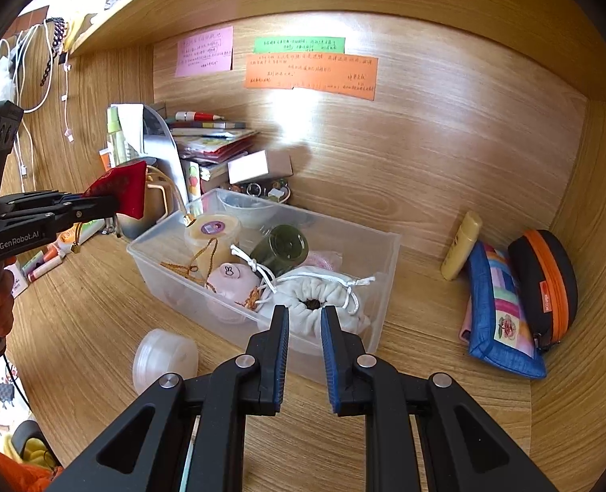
From the lens, pixel (206, 143) is about 30.7 cm away.
From the lens, pixel (300, 357) is about 17.4 cm away.
From the lens, pixel (155, 187) is about 30.6 cm away.
From the lens, pixel (303, 84) is about 30.4 cm away.
From the lens, pixel (281, 419) is about 16.7 cm away.
From the lens, pixel (384, 398) is about 5.8 cm away.
